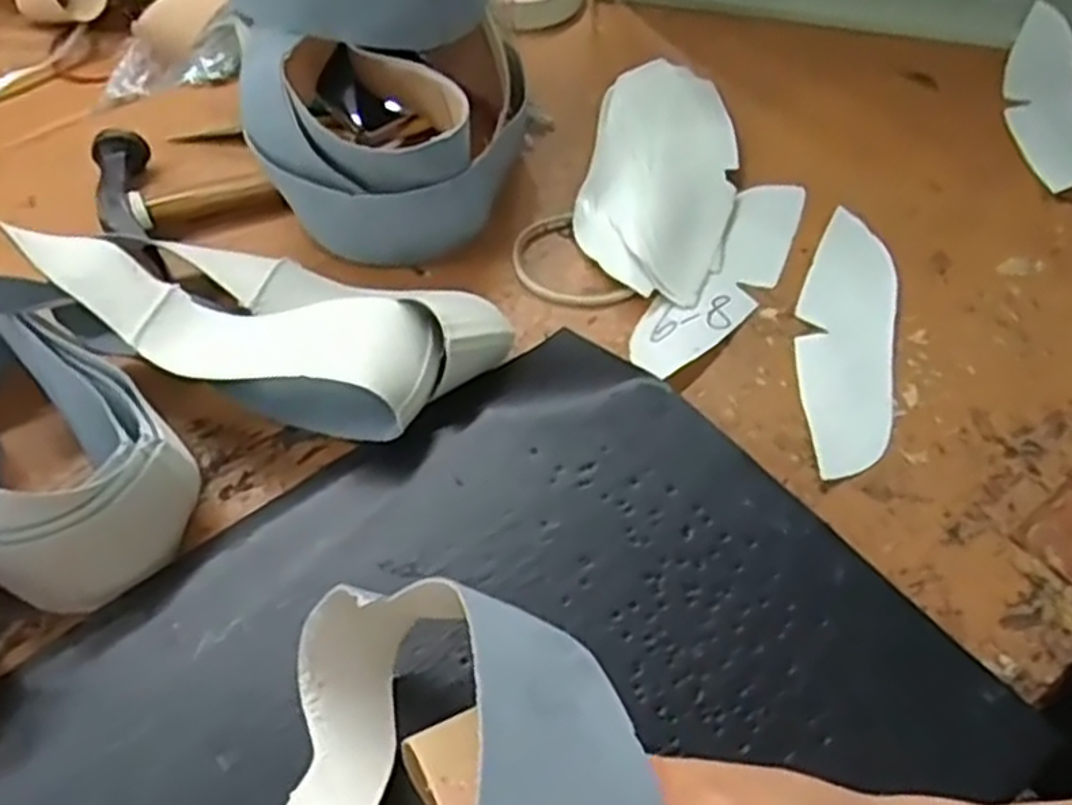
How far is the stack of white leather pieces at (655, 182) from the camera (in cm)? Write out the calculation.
Endpoints: (691, 70), (631, 290)
Actual span ≈ 15.6 cm
Span in pixels = √((691 − 631)² + (290 − 70)²) = 228 px
Focal length ≈ 890 px
Distance from the camera = focal length × actual span / span in pixels = 890 × 15.6 / 228 = 60.9 cm
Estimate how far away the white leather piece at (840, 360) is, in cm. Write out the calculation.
Endpoints: (845, 207), (835, 480)
Actual span ≈ 16.5 cm
Span in pixels = √((845 − 835)² + (480 − 207)²) = 273 px
Distance from the camera = focal length × actual span / span in pixels = 890 × 16.5 / 273 = 53.8 cm
